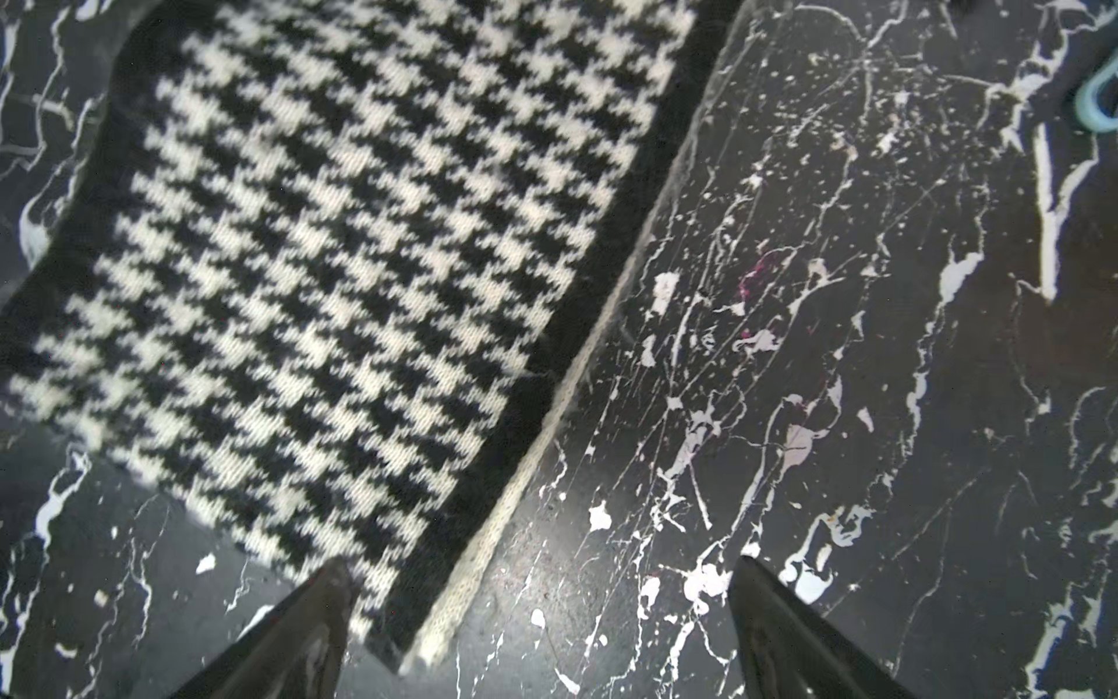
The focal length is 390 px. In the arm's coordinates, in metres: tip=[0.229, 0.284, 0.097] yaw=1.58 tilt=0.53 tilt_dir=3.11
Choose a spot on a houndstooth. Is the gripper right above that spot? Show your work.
Houndstooth: at (364, 254)
Where the gripper would land: (540, 485)
Gap right in the image ≈ -0.077 m
Gap up in the image ≈ 0.096 m
Image right, in the arm's axes = (cos(yaw), sin(yaw)) = (cos(1.58), sin(1.58)) = (-0.009, 1.000)
Image up, in the arm's axes = (-sin(yaw), cos(yaw)) = (-1.000, -0.009)
Move = gap right × image right + gap up × image up = -0.077 × (-0.009, 1.000) + 0.096 × (-1.000, -0.009) = (-0.095, -0.078) m
Target = tip + move = (0.229, 0.284) + (-0.095, -0.078) = (0.134, 0.206) m
Length of the move = √((-0.095)² + (-0.078)²) = 0.123 m
Lined up (within 0.02 m)? 0.123 ≥ 0.02, so no
